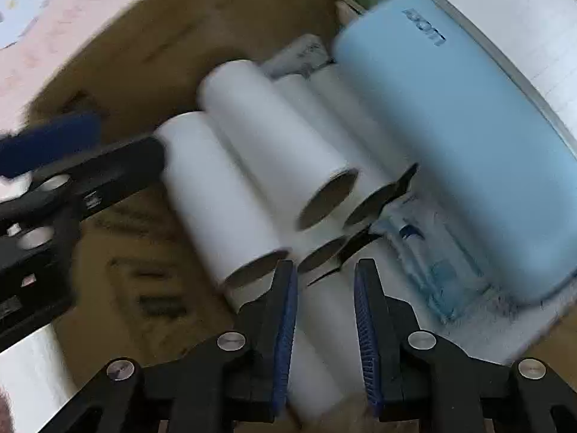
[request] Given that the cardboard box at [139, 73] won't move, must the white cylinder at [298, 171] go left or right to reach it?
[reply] left
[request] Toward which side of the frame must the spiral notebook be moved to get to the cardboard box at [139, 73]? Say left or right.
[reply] left
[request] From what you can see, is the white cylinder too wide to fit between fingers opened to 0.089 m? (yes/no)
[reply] no
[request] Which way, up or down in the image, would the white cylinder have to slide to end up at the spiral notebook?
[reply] up
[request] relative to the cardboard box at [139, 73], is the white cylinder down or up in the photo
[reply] down
